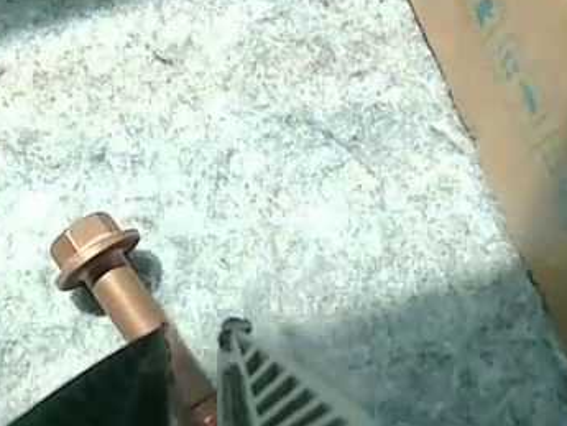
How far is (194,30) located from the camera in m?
0.191

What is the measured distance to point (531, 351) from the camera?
6.84 inches

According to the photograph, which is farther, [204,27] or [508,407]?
[204,27]

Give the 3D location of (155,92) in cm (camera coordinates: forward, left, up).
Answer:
(18.2, 3.2, 3.0)

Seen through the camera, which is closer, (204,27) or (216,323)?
(216,323)

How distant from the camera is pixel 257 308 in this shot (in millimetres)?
165

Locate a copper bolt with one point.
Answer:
(106, 268)

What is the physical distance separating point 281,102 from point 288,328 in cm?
5.7

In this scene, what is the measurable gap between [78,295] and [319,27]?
94 millimetres

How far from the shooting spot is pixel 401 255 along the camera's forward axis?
6.96 inches

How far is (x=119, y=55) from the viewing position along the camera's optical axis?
184mm

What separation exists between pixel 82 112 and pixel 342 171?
6.4cm

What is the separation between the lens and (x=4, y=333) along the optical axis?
6.01 inches

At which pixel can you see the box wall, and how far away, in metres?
[536,63], 0.159 metres

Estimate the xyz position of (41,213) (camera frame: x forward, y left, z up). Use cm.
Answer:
(16.5, 5.5, 0.0)

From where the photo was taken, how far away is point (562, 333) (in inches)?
6.82

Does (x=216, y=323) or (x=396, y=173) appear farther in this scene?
(x=396, y=173)

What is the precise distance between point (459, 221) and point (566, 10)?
0.054m

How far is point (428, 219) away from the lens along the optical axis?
182 mm
